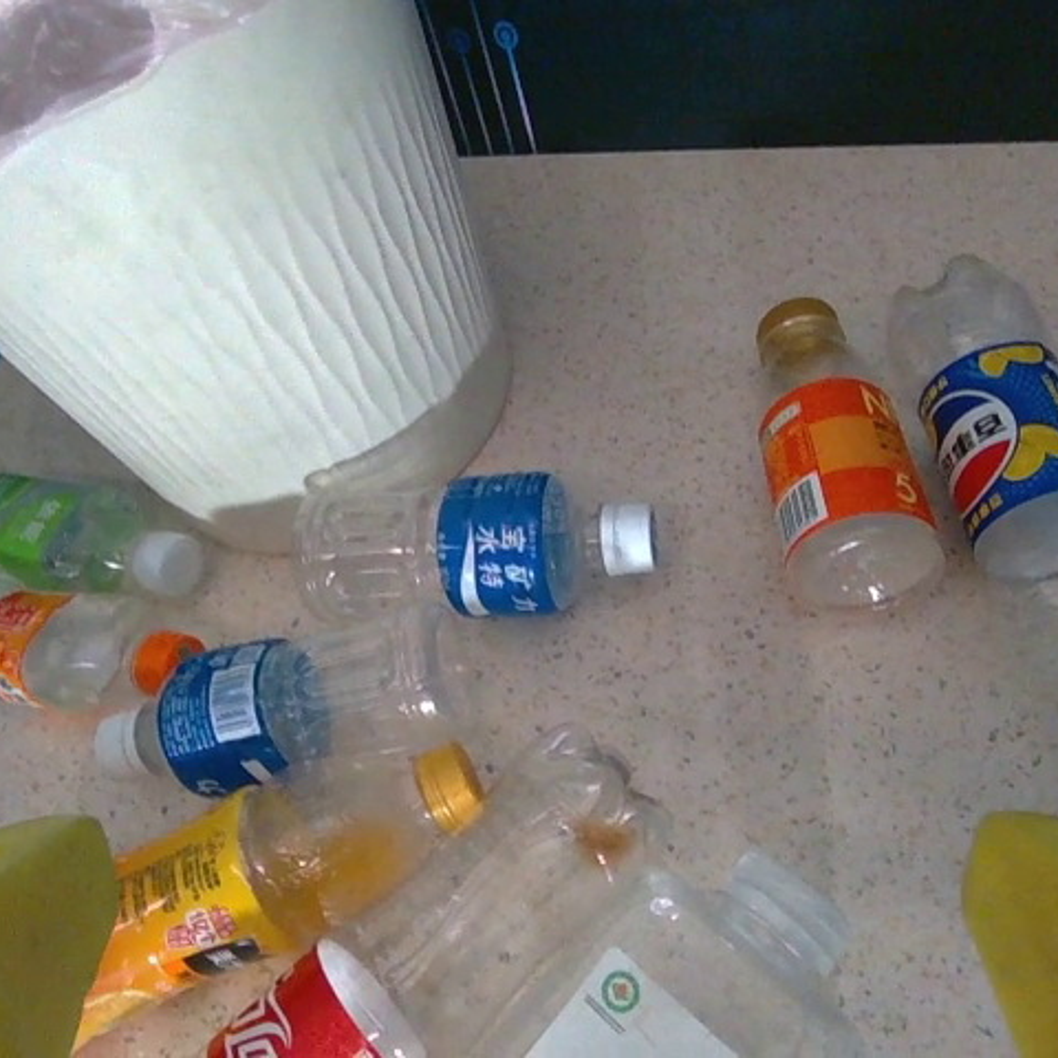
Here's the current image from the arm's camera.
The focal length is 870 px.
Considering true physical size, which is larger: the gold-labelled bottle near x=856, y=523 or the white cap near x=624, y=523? The gold-labelled bottle.
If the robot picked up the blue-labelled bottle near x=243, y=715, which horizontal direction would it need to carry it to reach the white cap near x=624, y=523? Right.
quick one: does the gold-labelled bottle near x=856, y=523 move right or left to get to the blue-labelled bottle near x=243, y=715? Left.
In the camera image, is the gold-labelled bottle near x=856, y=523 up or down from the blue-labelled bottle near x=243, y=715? Up.
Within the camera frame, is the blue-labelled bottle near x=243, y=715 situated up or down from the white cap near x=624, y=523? Down.
